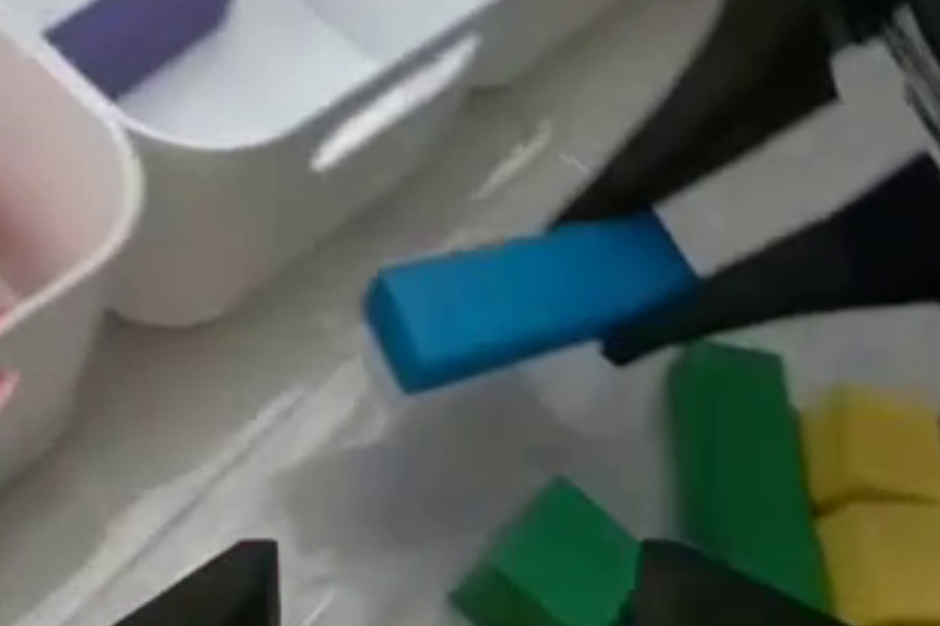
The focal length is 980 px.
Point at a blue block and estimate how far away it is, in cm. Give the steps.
Location: (482, 306)
Edge pixels: (515, 242), (547, 352)
Size in the image = √((547 − 515)² + (352 − 242)²) = 115 px
True size ≈ 2.6 cm
Depth = focal length × true size ÷ size in the image = 980 × 2.6 ÷ 115 = 22.2 cm
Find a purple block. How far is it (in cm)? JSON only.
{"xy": [158, 13], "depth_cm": 27.0}
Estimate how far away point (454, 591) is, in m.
0.237
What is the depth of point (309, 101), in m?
0.297
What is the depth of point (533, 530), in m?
0.219
